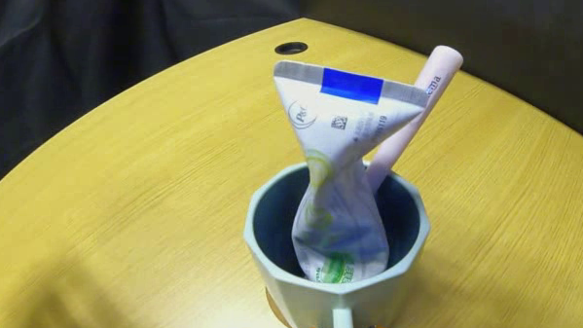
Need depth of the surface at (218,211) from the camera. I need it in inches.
~10.8 in

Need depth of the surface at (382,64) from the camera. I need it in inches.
~17.3 in

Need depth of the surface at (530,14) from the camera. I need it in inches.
~10.2 in

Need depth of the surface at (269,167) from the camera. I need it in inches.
~12.0 in

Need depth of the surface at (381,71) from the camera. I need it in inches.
~16.8 in

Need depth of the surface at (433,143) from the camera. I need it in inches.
~11.9 in

